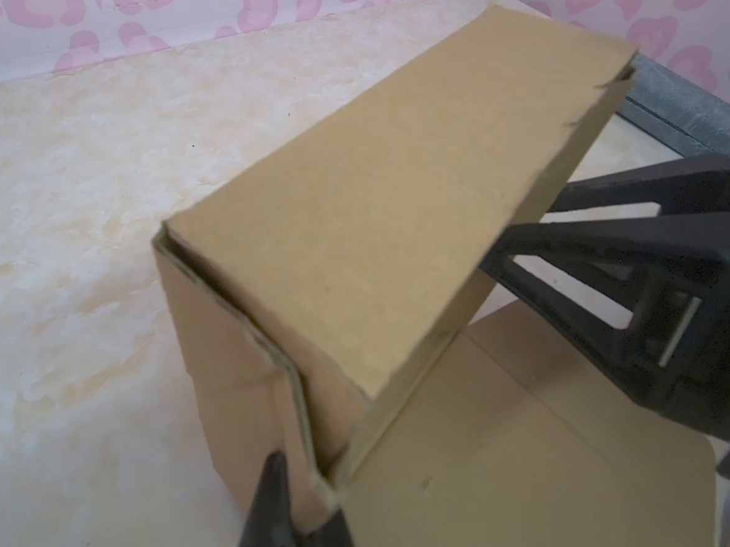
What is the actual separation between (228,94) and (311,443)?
40.5cm

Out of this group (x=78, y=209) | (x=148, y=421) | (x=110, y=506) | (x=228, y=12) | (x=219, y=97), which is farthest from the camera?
(x=228, y=12)

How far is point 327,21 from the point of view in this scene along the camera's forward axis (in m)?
0.528

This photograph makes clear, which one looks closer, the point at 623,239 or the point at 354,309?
the point at 354,309

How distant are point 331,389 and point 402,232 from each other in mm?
34

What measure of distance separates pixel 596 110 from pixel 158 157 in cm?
32.6

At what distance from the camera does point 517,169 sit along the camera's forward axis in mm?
106

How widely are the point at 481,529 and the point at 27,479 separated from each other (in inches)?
8.77

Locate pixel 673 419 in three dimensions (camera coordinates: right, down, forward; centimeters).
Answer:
(10.2, 4.5, 16.6)

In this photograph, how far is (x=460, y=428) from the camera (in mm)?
233

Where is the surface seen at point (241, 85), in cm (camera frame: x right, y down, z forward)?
(-13.3, -18.8, 41.7)

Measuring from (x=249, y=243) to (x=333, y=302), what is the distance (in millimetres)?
21

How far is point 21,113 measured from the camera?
1.111ft

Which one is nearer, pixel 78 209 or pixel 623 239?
pixel 623 239

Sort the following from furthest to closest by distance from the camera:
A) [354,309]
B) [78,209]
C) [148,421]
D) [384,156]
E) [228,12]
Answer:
[228,12] → [78,209] → [148,421] → [384,156] → [354,309]

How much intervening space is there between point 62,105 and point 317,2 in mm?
362

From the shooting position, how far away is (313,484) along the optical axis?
0.266 ft

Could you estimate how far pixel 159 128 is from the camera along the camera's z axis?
358 mm

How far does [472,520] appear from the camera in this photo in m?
0.210

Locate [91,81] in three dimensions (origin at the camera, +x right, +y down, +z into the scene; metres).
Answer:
(-0.287, -0.188, 0.382)

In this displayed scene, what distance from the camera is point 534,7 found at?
26.80 inches

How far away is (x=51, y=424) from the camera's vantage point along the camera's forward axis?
20.9 centimetres

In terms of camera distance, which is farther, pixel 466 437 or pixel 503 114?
pixel 466 437
